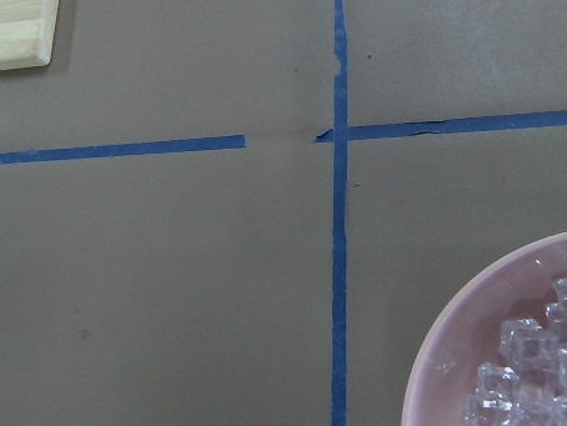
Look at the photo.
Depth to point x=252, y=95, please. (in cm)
Maybe 44 centimeters.
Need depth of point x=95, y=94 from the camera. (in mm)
Around 479 millimeters.
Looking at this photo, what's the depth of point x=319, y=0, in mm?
Estimated at 438 millimeters.
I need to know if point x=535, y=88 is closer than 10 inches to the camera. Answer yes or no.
no
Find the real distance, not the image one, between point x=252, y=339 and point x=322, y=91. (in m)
Roughly 0.18 meters in a straight line.
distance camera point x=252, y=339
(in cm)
Somewhere near 40 centimeters.
